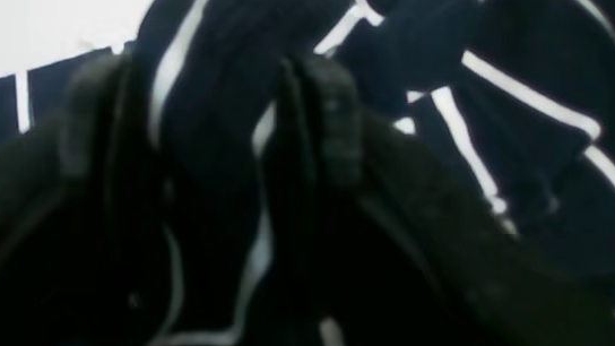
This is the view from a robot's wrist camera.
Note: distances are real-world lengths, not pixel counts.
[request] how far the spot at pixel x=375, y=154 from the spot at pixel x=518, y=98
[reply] About 8.1 cm apart.
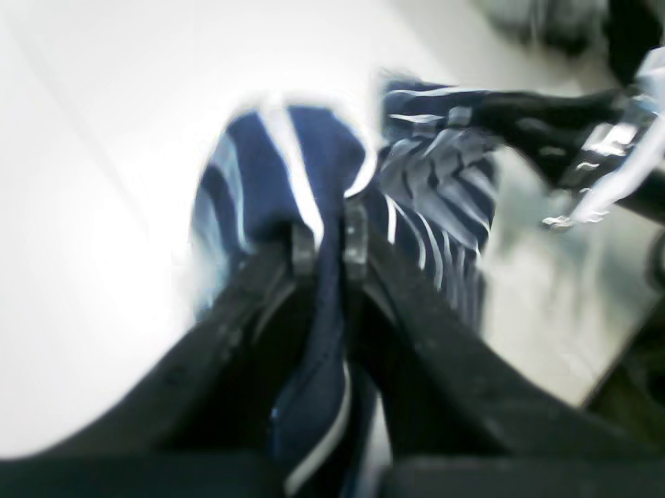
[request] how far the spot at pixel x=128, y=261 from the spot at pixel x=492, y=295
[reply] About 32.3 cm apart.
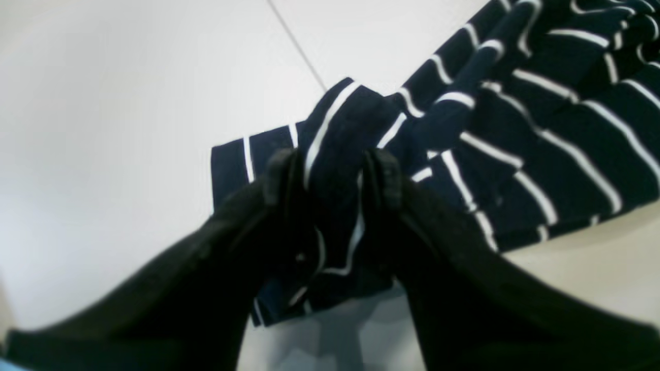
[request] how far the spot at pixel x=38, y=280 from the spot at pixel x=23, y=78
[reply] About 14.4 cm apart.
